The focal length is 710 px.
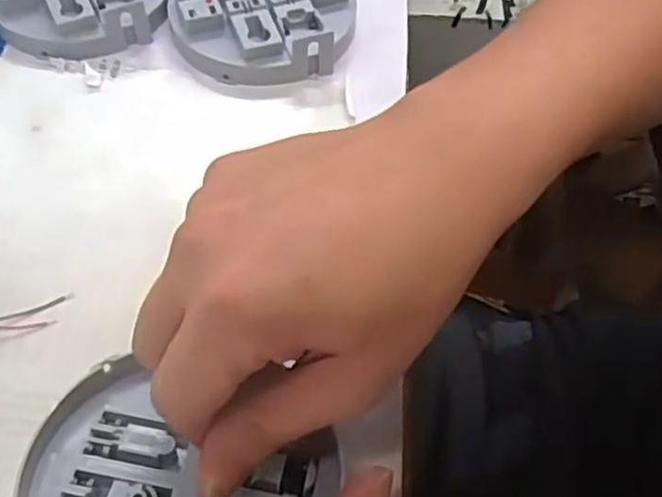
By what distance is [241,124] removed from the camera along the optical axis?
36.7cm

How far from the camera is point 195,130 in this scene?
1.193 ft

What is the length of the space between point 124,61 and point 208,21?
5.2 cm

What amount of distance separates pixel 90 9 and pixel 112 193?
0.366 ft

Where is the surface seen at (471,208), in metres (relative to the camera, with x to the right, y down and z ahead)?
(0.041, -0.012, 0.209)

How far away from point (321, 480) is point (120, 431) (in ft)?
0.242

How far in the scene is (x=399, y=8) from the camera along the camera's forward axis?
41.9 cm

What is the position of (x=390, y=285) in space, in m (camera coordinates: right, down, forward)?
(0.016, 0.010, 0.197)

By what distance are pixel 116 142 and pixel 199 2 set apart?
0.297 ft

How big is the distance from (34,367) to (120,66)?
17.6cm

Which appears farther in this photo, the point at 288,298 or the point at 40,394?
the point at 40,394

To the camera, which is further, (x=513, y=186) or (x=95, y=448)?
(x=95, y=448)

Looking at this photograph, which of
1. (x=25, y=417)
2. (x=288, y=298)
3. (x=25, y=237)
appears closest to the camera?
(x=288, y=298)

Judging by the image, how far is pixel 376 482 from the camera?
0.219 meters

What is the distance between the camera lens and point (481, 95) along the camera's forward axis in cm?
22.9

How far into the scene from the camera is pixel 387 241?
0.199m

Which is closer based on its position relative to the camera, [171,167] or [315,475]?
[315,475]

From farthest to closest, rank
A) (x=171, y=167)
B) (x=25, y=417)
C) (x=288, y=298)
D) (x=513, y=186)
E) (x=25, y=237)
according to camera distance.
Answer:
(x=171, y=167) > (x=25, y=237) > (x=25, y=417) > (x=513, y=186) > (x=288, y=298)

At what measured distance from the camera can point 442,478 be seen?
39.9 cm

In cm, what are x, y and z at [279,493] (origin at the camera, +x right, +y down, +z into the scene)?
(-1.8, 8.4, 24.5)

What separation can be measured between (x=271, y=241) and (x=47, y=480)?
12.0cm

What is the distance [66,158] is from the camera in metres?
0.347

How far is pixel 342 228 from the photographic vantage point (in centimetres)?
20.0
